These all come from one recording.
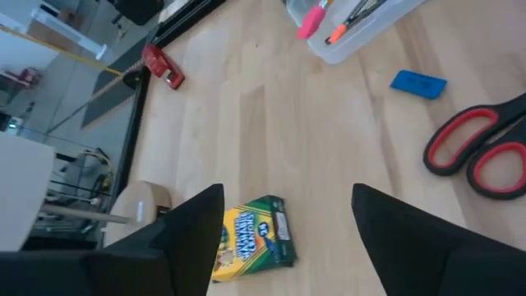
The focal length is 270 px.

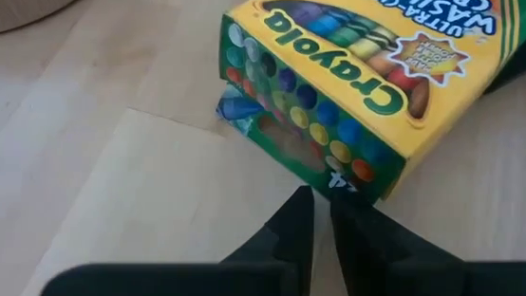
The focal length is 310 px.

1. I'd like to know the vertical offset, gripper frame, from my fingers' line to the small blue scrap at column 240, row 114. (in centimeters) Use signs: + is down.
-3
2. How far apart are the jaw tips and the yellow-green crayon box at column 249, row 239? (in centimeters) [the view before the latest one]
20
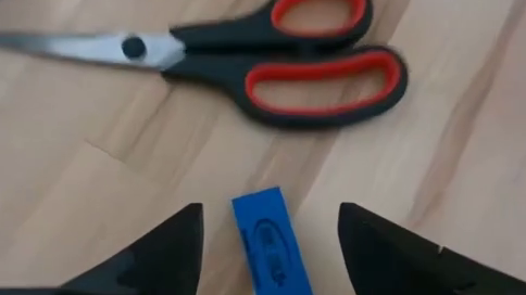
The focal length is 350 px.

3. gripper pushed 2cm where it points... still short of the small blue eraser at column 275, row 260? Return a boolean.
False
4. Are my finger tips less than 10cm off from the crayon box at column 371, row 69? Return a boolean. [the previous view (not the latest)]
True
